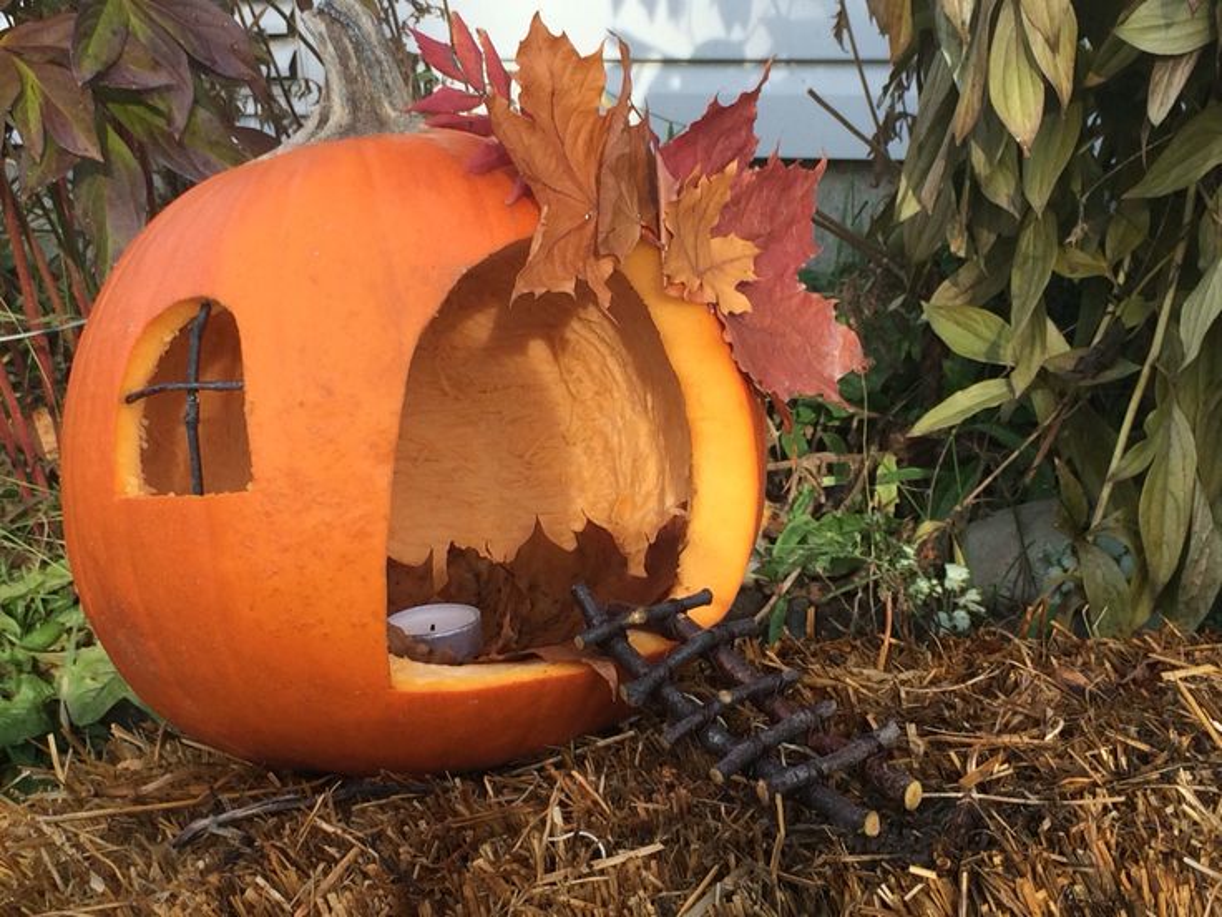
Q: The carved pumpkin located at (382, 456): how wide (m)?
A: Probably around 0.254 m.
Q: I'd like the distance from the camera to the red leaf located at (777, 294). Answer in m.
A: I'd say 0.719 m.
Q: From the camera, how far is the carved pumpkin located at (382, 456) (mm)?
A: Depth: 645 mm.
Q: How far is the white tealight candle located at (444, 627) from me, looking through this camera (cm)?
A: Depth: 76.2 cm.
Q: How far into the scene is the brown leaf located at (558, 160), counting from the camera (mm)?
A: 670 mm.
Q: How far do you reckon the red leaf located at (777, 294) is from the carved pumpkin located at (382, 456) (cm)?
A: Roughly 17.4 cm in a straight line.
